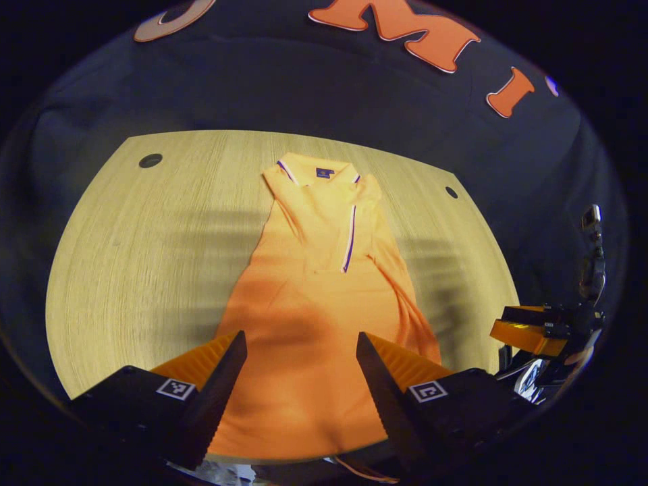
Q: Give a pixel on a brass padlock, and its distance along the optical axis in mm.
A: Not in view.
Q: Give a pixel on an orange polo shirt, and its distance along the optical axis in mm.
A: (310, 290), 289 millimetres
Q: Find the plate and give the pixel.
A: Not found.
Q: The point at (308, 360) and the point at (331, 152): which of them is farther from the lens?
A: point at (331, 152)
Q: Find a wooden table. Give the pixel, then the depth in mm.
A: (141, 256), 231 millimetres
